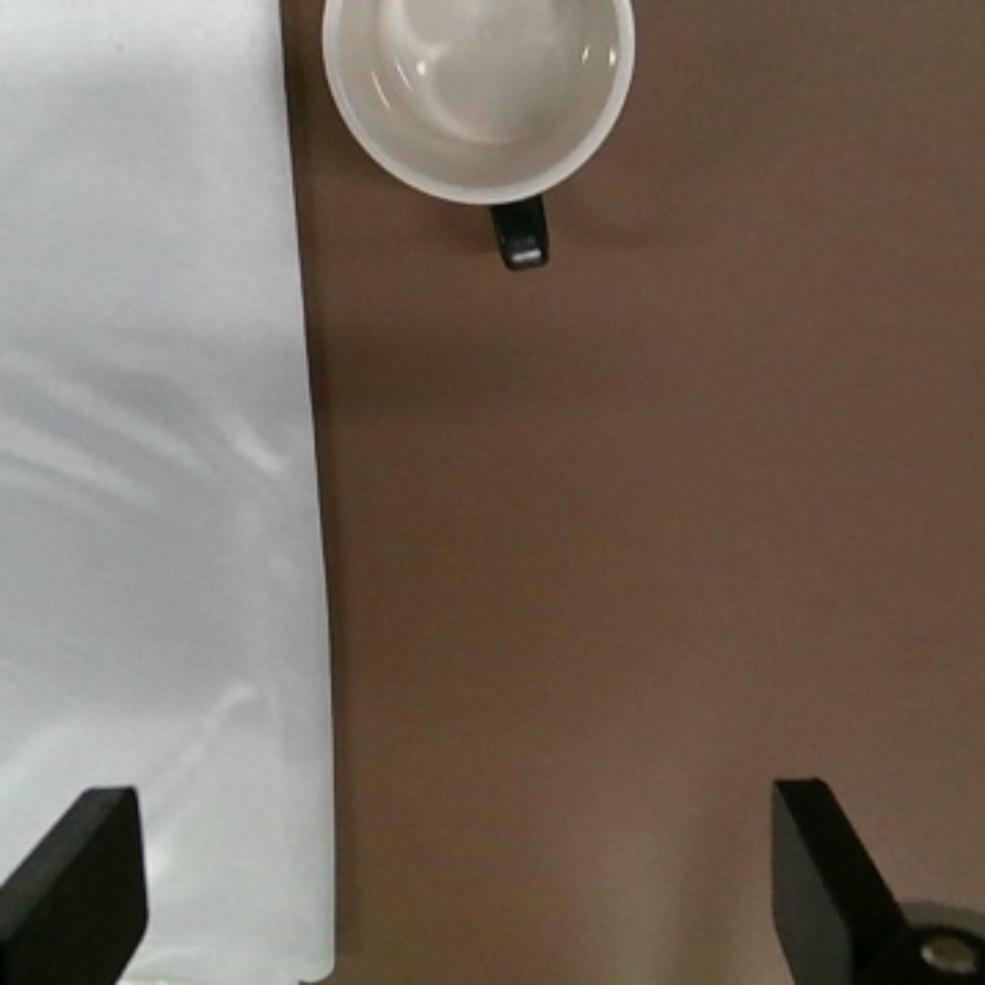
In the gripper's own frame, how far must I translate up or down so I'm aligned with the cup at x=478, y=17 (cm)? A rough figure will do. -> It's 18 centimetres up.
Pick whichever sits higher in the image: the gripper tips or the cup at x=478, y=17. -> In the image, the cup at x=478, y=17 appears higher than the gripper tips.
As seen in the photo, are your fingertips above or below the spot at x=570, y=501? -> The fingertips appear below the spot at x=570, y=501 in the photo.
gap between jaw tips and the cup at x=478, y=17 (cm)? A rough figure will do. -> Looks like 31 centimetres.
